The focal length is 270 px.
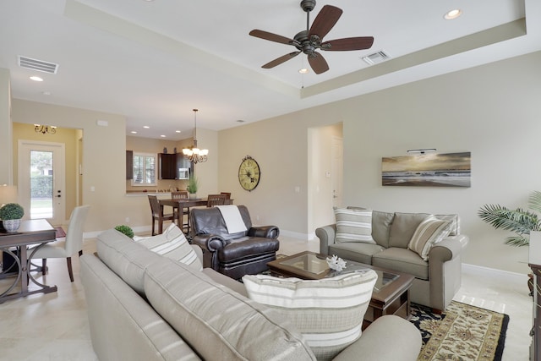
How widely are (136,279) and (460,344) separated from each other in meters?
2.41

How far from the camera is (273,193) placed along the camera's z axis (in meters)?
6.44

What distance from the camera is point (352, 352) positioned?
2.92ft

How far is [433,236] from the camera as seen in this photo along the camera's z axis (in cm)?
271

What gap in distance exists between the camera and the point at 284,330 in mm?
677

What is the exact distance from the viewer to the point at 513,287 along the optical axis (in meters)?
3.17

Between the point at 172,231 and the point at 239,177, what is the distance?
5.29 meters

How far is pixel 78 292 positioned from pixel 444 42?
532 centimetres

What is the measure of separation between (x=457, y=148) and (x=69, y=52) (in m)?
5.21

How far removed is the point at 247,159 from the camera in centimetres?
707

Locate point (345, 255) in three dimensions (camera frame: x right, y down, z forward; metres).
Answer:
(0.91, 0.92, 3.24)

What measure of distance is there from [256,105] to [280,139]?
1144 mm

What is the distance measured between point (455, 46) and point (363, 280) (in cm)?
363

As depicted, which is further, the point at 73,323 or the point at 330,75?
the point at 330,75

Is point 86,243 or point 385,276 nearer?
point 385,276

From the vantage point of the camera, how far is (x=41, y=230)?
2.86 meters

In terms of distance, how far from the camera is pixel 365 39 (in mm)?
2434

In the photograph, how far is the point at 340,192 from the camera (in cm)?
681

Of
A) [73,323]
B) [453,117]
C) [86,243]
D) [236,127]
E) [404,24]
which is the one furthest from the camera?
[236,127]

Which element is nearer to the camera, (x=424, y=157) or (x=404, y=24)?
(x=404, y=24)

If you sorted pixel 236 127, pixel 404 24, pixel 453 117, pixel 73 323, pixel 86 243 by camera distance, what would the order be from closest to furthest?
pixel 73 323
pixel 404 24
pixel 453 117
pixel 86 243
pixel 236 127

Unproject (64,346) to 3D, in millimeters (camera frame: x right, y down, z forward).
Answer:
(-1589, 1279, 2057)

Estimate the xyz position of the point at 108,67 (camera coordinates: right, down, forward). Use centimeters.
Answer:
(-216, -151, 356)
